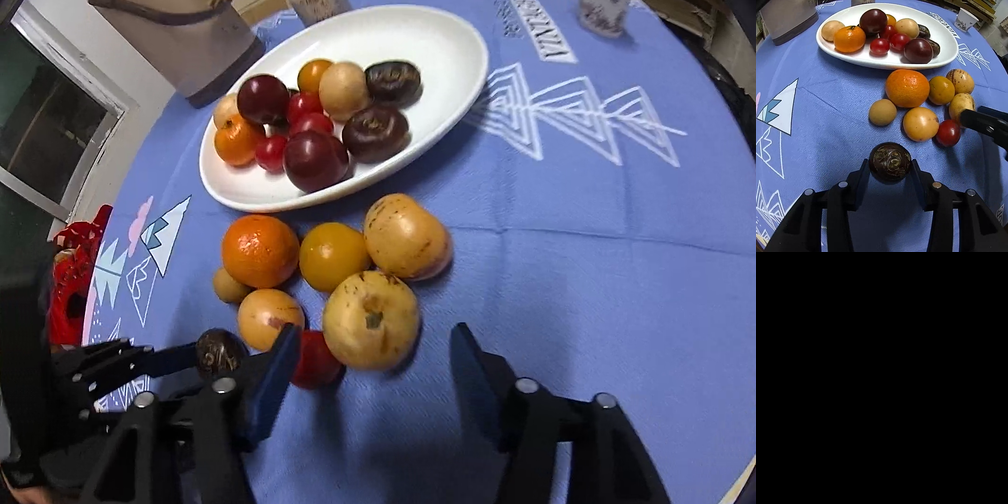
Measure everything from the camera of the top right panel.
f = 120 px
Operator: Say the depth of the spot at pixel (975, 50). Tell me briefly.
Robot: Close to 21.5 cm.
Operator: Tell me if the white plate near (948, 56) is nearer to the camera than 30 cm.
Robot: Yes
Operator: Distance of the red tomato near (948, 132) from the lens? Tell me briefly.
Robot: It's roughly 11.7 cm from the lens.
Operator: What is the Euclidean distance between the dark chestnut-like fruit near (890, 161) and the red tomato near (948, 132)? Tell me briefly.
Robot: It comes to 7.1 cm.
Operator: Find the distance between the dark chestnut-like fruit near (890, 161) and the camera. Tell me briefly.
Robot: Roughly 10.7 cm.
